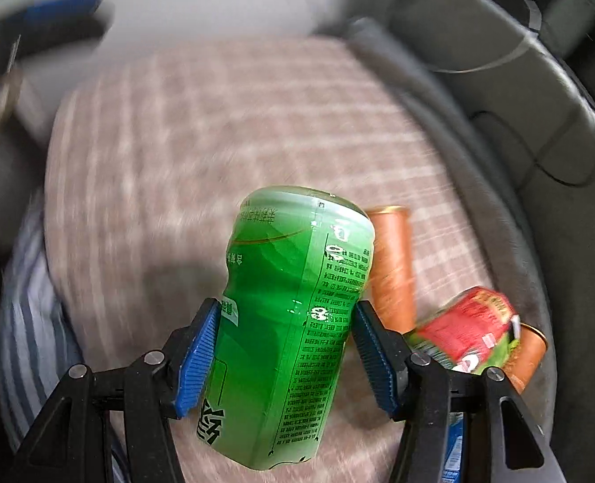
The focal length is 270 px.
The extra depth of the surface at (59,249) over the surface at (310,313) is 0.076 m.
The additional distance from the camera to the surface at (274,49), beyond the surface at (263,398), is 0.215 m.
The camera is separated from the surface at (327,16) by 0.343 m.
